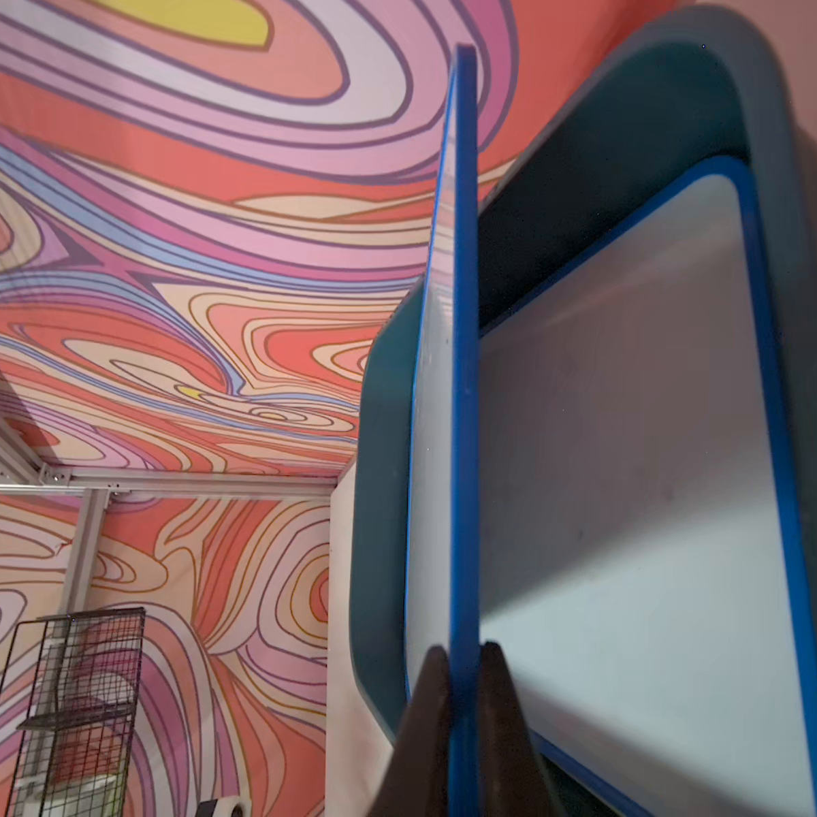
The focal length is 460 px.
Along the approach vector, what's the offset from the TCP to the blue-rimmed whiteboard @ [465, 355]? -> About 3.1 centimeters.
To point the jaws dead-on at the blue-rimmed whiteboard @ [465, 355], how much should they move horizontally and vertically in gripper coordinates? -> Left 0.2 centimeters / up 5.3 centimeters.
